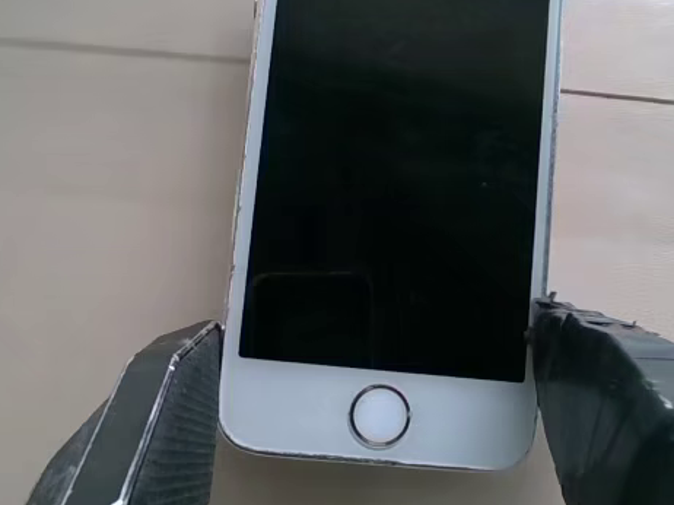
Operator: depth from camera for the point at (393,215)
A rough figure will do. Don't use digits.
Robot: ten centimetres
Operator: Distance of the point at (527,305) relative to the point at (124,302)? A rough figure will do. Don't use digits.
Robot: eight centimetres
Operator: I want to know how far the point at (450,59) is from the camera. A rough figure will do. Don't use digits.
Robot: eleven centimetres
